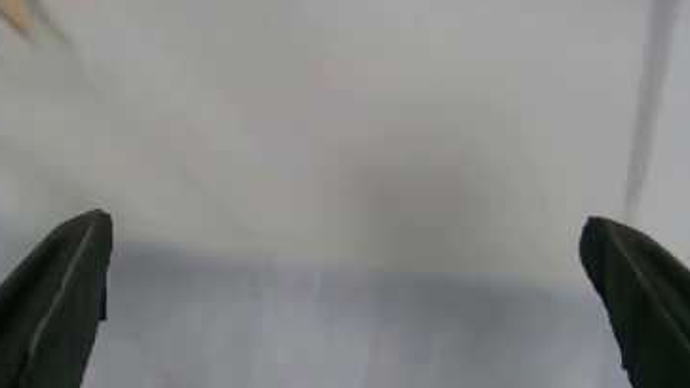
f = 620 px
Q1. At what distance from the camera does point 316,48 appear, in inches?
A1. 14.5

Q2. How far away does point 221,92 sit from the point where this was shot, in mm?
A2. 428

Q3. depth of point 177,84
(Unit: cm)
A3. 42.9

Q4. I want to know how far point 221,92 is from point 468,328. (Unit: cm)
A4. 48.4

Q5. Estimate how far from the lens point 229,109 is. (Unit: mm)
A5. 445

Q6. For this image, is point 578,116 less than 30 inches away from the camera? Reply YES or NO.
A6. YES.

